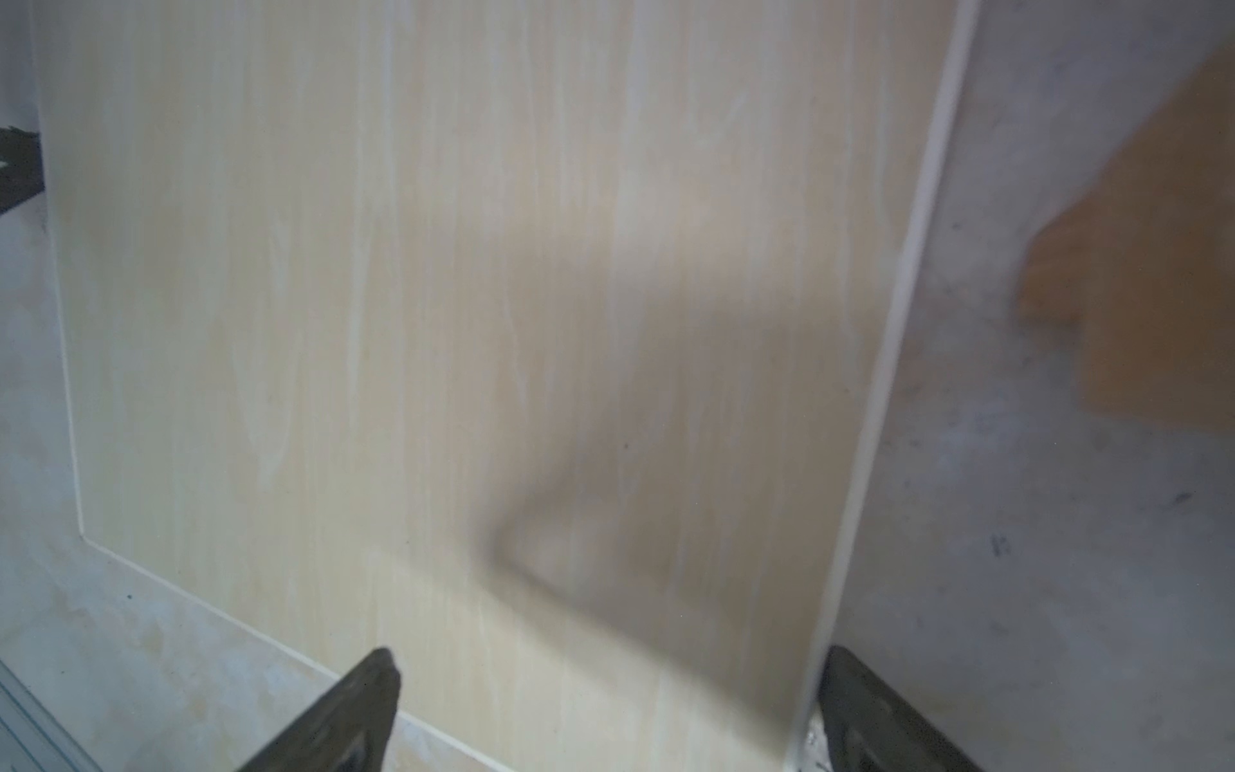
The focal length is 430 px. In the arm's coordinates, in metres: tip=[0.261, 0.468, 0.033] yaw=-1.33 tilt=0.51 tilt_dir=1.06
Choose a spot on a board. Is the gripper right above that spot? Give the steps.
Board: at (486, 271)
Spot straight below the gripper: (634, 620)
Error right in the picture ≈ -0.038 m
Error up in the picture ≈ 0.080 m
Picture right, in the arm's axes = (cos(yaw), sin(yaw)) = (cos(-1.33), sin(-1.33)) = (0.238, -0.971)
Picture up, in the arm's axes = (-sin(yaw), cos(yaw)) = (0.971, 0.238)
Move = error right · picture right + error up · picture up = -0.038 · (0.238, -0.971) + 0.080 · (0.971, 0.238) = (0.069, 0.056) m
New position = tip + move = (0.261, 0.468) + (0.069, 0.056) = (0.330, 0.524) m
Distance to move = √(0.069² + 0.056²) = 0.089 m
Lined up (within 0.02 m)? 0.089 ≥ 0.02, so no
